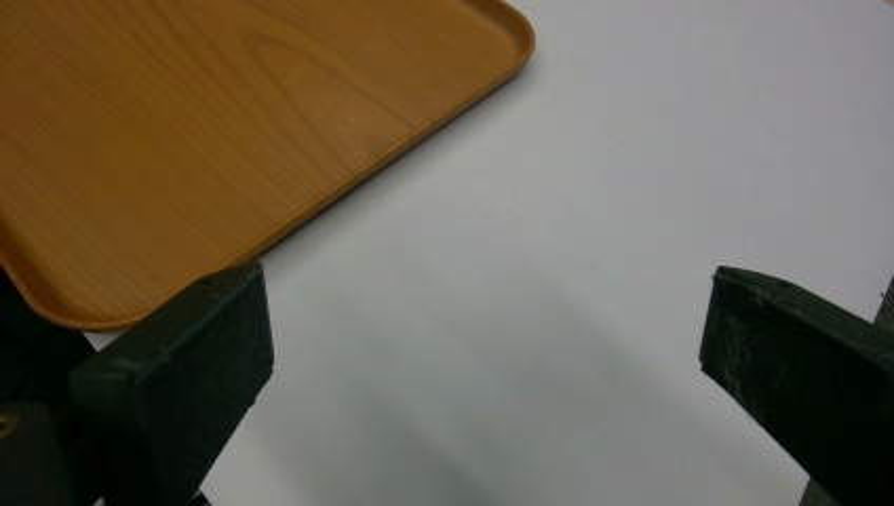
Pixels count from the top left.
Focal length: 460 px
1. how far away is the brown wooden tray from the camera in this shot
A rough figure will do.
Approximately 21 centimeters
